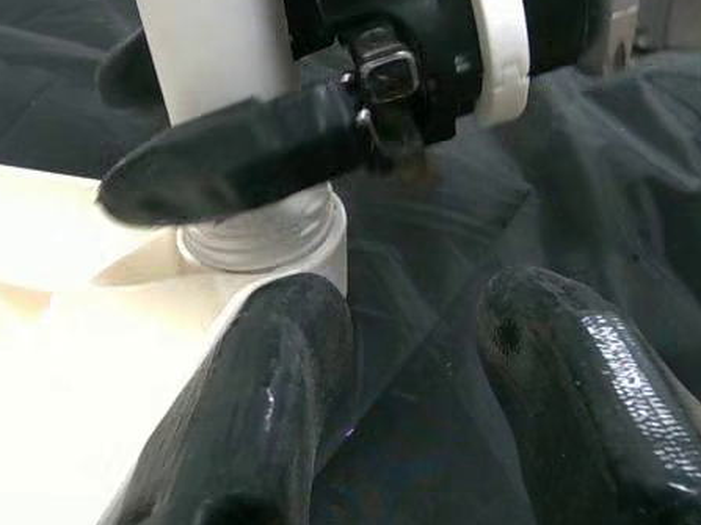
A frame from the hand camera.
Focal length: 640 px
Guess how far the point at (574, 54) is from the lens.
Roughly 17.5 centimeters.

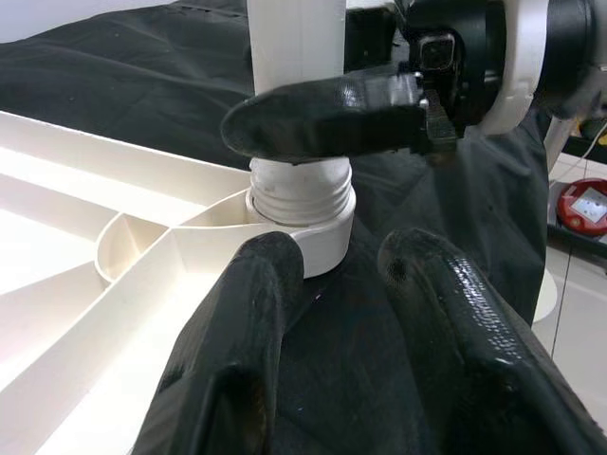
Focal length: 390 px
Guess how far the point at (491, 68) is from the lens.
Roughly 13.1 centimeters.

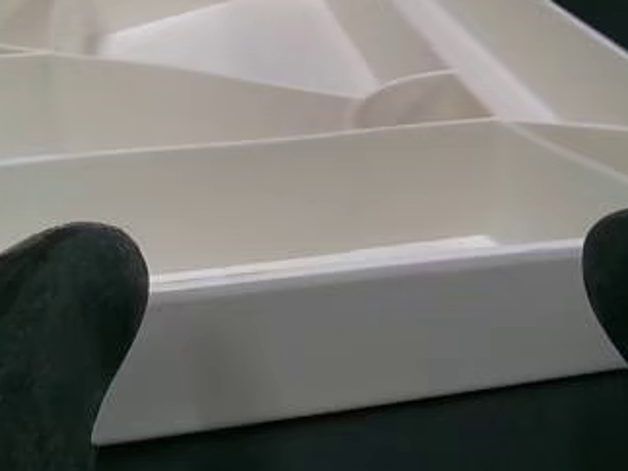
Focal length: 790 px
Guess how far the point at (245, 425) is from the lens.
Roughly 15.7 centimeters.

